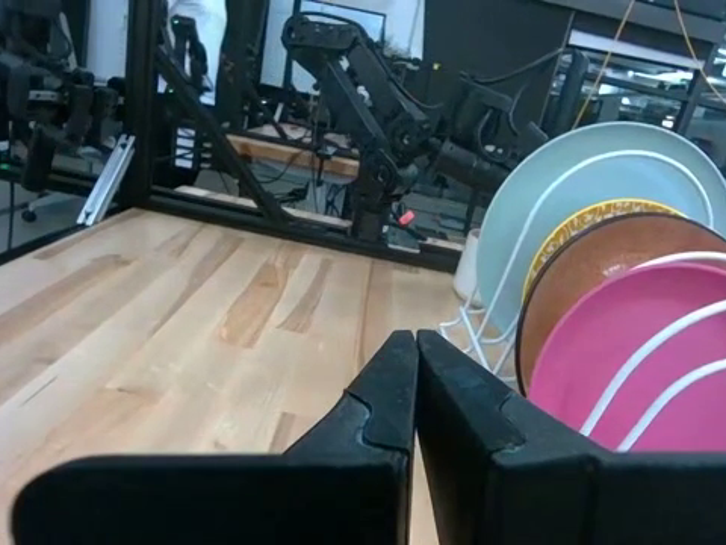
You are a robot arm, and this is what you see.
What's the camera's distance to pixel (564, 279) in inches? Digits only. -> 14.4
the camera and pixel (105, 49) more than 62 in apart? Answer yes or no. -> No.
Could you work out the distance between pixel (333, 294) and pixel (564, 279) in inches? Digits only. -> 11.9
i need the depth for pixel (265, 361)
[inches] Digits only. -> 17.2
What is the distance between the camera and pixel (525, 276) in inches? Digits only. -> 18.5
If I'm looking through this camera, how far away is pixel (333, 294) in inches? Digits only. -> 23.7
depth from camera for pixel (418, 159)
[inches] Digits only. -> 27.8
